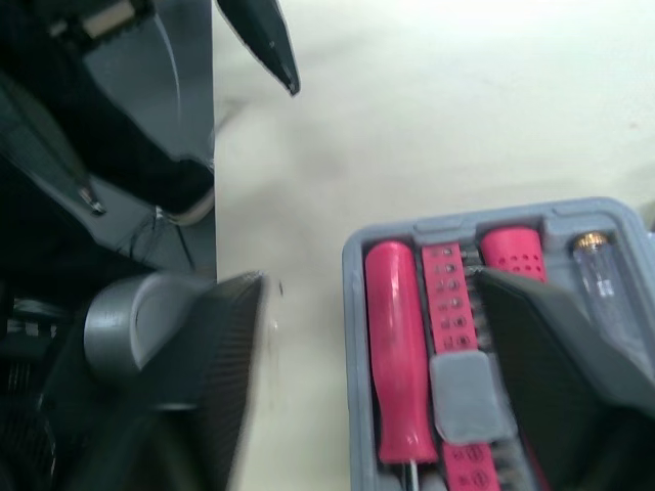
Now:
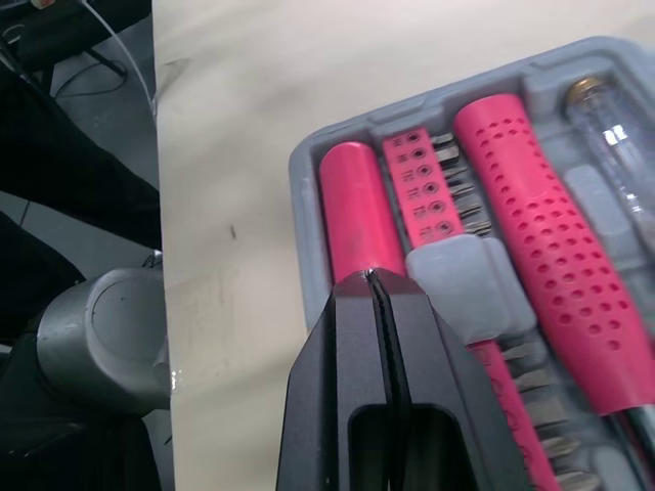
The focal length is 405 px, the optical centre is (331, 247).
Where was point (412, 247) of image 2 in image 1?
[435, 351]
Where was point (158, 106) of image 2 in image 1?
[215, 142]
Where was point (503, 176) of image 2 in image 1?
hidden
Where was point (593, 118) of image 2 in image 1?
[591, 267]
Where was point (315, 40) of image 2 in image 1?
[368, 112]
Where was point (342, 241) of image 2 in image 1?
[381, 335]
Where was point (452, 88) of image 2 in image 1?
[486, 214]
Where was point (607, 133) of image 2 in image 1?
[599, 284]
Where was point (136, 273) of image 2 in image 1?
[174, 281]
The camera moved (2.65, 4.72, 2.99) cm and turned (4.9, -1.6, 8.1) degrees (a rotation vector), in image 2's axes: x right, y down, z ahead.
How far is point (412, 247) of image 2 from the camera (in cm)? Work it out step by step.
Match in image 1: (435, 351)
Lens distortion: small
Without the rotation = (435, 351) rotated by (-4.9, 1.6, -8.1) degrees = (466, 373)
Disparity in y = 373 - 247 = 126 px
Pixels from centre = 373 - 247 = 126 px
Depth = (focal length * move down - pixels from centre * move ahead) / disparity = (405 * 4.72 - 126 * 2.99) / 126 = (1911.6 - 376.74) / 126 = 1534.86 / 126 = 12.2 cm
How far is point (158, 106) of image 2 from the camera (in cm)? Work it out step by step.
Match in image 1: (215, 142)
Lens distortion: small
Without the rotation = (215, 142) rotated by (-4.9, 1.6, -8.1) degrees = (218, 195)
Disparity in y = 195 - 106 = 89 px
Pixels from centre = 195 - 247 = -52 px
Depth = (focal length * move down - pixels from centre * move ahead) / disparity = (405 * 4.72 - (-52) * 2.99) / 89 = (1911.6 - (-155.48)) / 89 = 2067.08 / 89 = 23.2 cm
